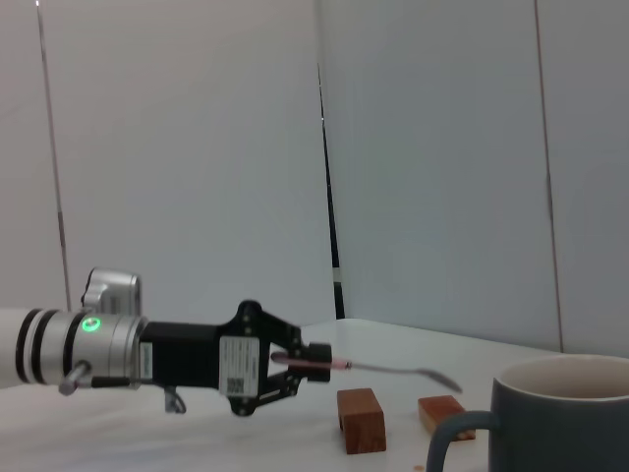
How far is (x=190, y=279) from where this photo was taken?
86.9cm

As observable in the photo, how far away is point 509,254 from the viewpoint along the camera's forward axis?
0.719 meters

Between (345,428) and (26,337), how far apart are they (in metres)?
0.239

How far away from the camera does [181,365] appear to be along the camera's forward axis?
447mm

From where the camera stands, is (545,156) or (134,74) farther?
(134,74)

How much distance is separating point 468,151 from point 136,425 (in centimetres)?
49.5

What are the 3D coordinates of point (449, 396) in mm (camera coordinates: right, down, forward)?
(108, 134, 504)

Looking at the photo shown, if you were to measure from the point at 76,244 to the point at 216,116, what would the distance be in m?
0.270

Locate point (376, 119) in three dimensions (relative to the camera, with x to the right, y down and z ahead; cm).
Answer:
(8.3, -17.5, 88.3)

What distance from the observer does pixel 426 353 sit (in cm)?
71.6

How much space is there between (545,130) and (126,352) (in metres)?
0.491

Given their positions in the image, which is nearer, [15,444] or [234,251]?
[15,444]

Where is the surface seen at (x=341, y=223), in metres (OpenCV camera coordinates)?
(0.034, -0.023, 0.986)

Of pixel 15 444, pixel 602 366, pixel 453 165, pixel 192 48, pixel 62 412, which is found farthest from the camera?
pixel 192 48

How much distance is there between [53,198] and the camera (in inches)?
30.60

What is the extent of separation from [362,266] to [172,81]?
0.401 m

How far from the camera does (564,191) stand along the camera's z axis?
64.9cm

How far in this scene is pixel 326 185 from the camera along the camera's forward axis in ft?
3.247

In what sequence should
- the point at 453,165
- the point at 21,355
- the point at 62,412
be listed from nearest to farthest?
1. the point at 21,355
2. the point at 62,412
3. the point at 453,165

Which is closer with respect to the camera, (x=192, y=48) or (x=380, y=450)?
(x=380, y=450)

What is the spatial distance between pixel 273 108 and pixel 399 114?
0.209 m

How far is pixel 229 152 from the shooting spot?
0.898 m

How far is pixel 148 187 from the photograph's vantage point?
838 millimetres
